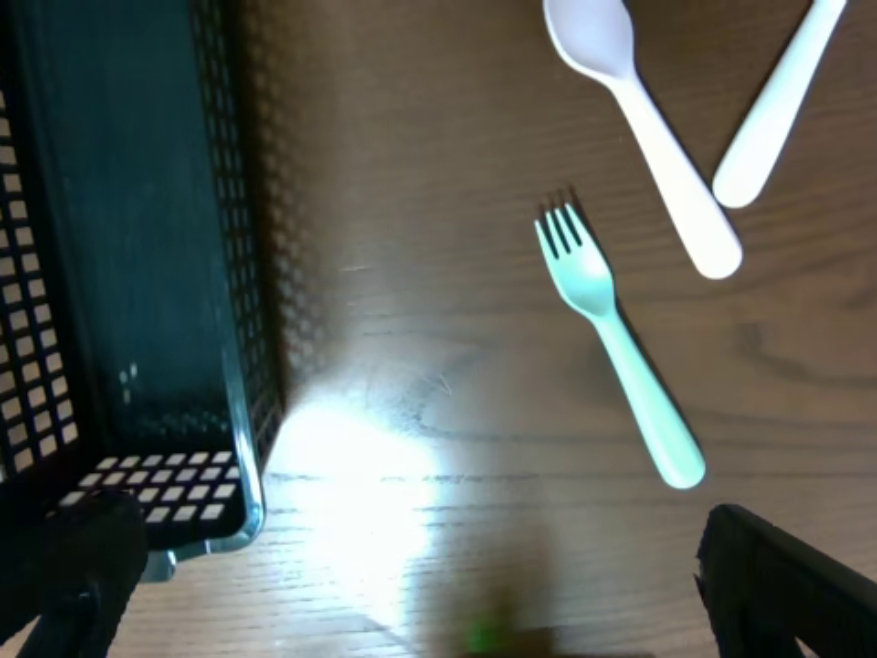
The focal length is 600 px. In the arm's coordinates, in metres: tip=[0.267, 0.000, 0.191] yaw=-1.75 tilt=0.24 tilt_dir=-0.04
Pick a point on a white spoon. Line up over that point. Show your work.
White spoon: at (602, 37)
Spot straight below the gripper: (432, 319)
Error right in the image ≈ 0.072 m
Error up in the image ≈ 0.128 m
Image right, in the arm's axes = (cos(yaw), sin(yaw)) = (cos(-1.75), sin(-1.75)) = (-0.178, -0.984)
Image up, in the arm's axes = (-sin(yaw), cos(yaw)) = (0.984, -0.178)
Move = error right * image right + error up * image up = 0.072 * (-0.178, -0.984) + 0.128 * (0.984, -0.178) = (0.113, -0.094) m
Target = tip + move = (0.267, 0.000) + (0.113, -0.094) = (0.380, -0.094) m
Distance to move = sqrt(0.113^2 + (-0.094)^2) = 0.147 m
Lined up to begin with (within 0.02 m)? 0.147 >= 0.02, so no
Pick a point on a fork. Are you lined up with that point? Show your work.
Fork: at (578, 265)
Spot straight below the gripper: (432, 319)
Error right in the image ≈ 0.069 m
Error up in the image ≈ 0.028 m
Image right, in the arm's axes = (cos(yaw), sin(yaw)) = (cos(-1.75), sin(-1.75)) = (-0.178, -0.984)
Image up, in the arm's axes = (-sin(yaw), cos(yaw)) = (0.984, -0.178)
Move = error right * image right + error up * image up = 0.069 * (-0.178, -0.984) + 0.028 * (0.984, -0.178) = (0.015, -0.073) m
Target = tip + move = (0.267, 0.000) + (0.015, -0.073) = (0.282, -0.073) m
Distance to move = sqrt(0.015^2 + (-0.073)^2) = 0.075 m
Lined up (within 0.02 m)? 0.075 >= 0.02, so no
